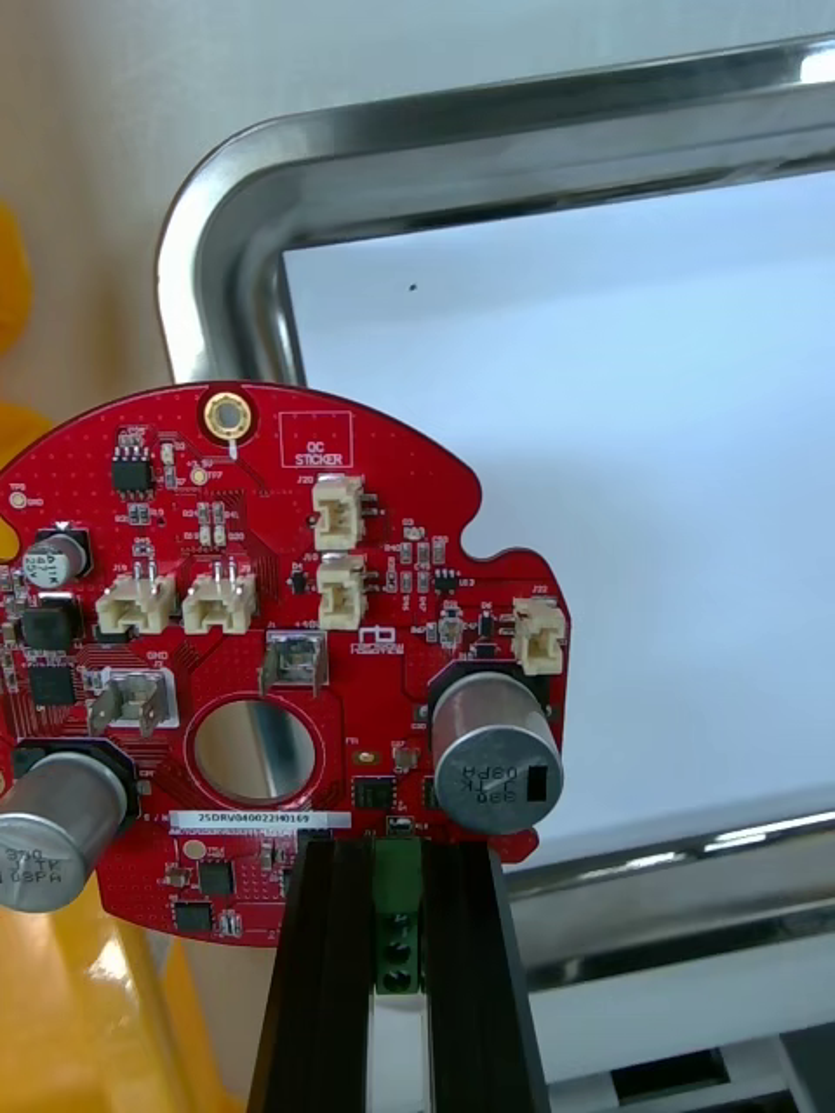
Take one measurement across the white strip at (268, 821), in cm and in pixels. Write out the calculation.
Real size ≈ 2.9 cm
Edges: (169, 821), (350, 821)
Apparent size = 350 - 169 = 181 px
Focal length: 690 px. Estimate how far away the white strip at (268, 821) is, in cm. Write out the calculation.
Depth = focal length × real size / apparent size = 690 × 2.9 / 181 = 11.1 cm
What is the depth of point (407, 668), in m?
0.10
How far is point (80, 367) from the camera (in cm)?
19.2
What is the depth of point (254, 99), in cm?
18.3
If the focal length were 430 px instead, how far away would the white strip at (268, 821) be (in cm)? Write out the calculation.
Depth = focal length × real size / apparent size = 430 × 2.9 / 181 = 6.9 cm
